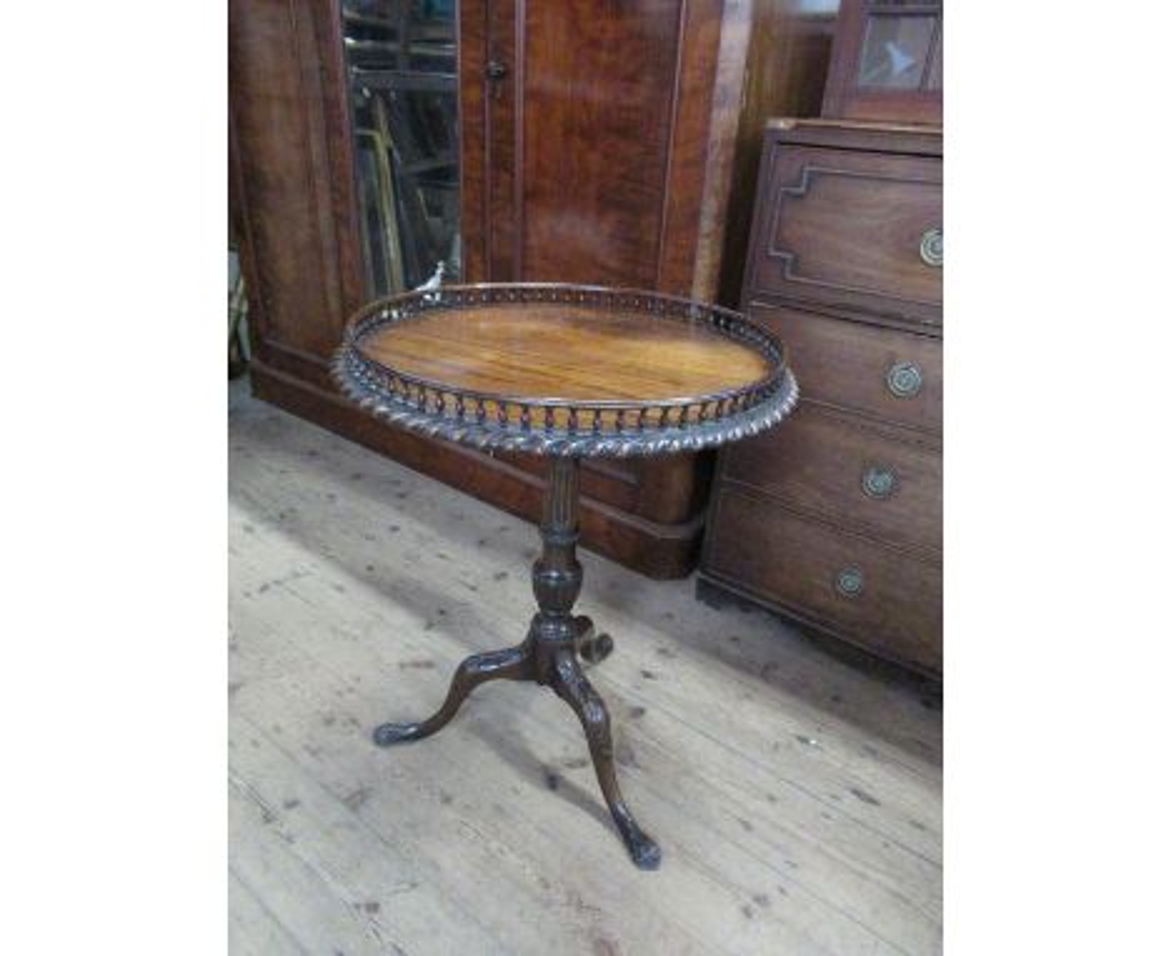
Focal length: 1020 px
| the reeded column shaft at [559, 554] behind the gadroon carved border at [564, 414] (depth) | 1.5 ft |
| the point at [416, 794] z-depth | 6.4 ft |
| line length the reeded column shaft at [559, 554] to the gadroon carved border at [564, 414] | 1.6 ft |
